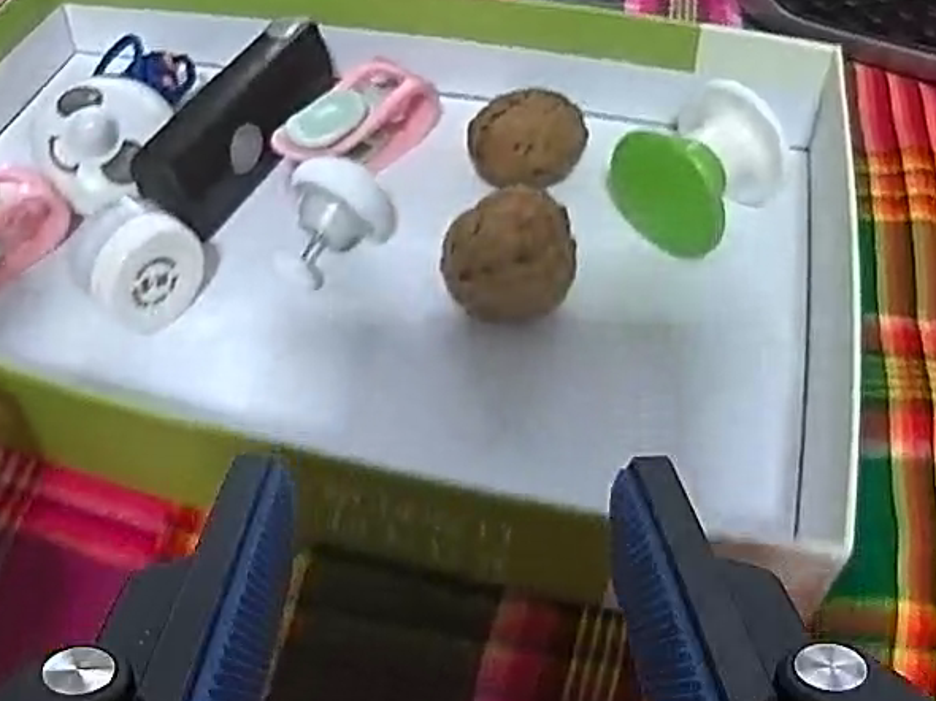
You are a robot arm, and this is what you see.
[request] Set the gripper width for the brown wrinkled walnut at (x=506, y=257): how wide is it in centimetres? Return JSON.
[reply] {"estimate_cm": 2.9}
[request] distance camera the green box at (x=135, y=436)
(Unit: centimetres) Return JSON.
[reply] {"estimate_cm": 17.0}
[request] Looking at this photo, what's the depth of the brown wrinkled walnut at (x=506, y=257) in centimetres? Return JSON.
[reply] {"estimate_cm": 20.2}
